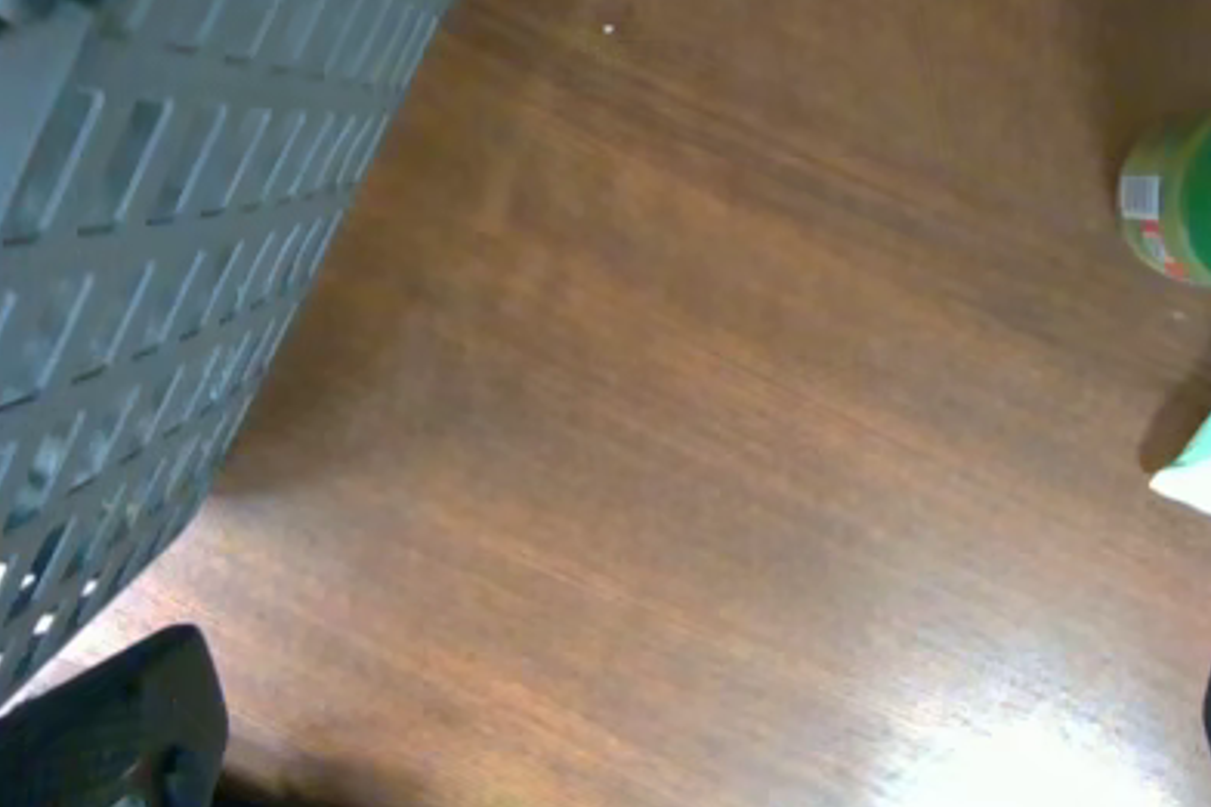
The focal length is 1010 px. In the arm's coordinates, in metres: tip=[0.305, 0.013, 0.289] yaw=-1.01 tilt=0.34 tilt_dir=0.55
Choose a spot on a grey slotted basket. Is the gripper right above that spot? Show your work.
Grey slotted basket: pixel (35, 335)
Where the gripper would land: (720, 321)
Gap right in the picture ≈ -0.127 m
Gap up in the picture ≈ 0.020 m
Picture right, in the arm's axes = (cos(yaw), sin(yaw)) = (cos(-1.01), sin(-1.01)) = (0.532, -0.847)
Picture up, in the arm's axes = (-sin(yaw), cos(yaw)) = (0.847, 0.532)
Move = gap right × picture right + gap up × picture up = -0.127 × (0.532, -0.847) + 0.020 × (0.847, 0.532) = (-0.051, 0.118) m
New position = tip + move = (0.305, 0.013) + (-0.051, 0.118) = (0.254, 0.131) m
Length of the move = √((-0.051)² + 0.118²) = 0.129 m
Lined up (within 0.02 m)? 0.129 ≥ 0.02, so no
